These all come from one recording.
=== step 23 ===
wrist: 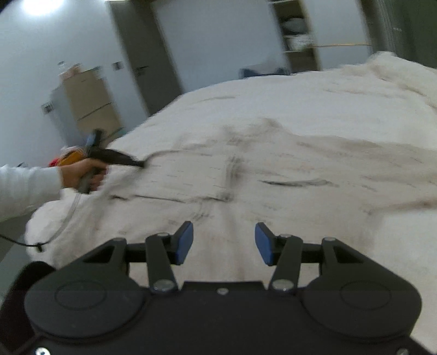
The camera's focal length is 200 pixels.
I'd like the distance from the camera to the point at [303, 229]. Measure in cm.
Around 24.8 cm.
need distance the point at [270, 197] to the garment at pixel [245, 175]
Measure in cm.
Around 8.4 cm.
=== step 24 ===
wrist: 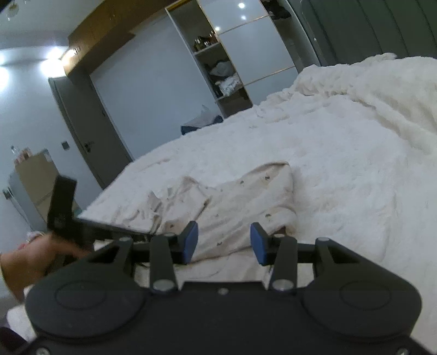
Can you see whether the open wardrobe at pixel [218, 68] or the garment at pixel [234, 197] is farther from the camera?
The open wardrobe.
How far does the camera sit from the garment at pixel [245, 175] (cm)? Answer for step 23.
Around 38.8 cm.
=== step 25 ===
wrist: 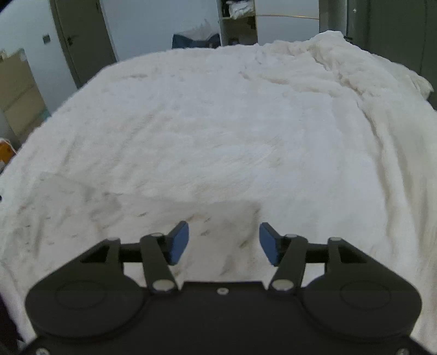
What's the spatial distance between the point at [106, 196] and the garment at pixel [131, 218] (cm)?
Around 9.5 cm.
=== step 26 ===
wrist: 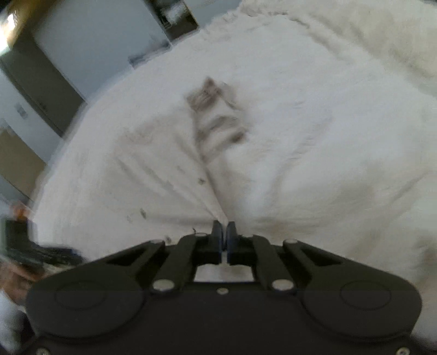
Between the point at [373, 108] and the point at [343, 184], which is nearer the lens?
The point at [343, 184].
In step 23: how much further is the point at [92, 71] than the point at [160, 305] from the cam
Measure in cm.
Around 119.9 cm.
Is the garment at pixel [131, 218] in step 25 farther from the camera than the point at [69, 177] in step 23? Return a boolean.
False
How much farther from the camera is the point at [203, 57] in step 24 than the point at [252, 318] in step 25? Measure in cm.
180.7 cm.
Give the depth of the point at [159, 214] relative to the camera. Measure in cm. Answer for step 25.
Around 33.0 cm.
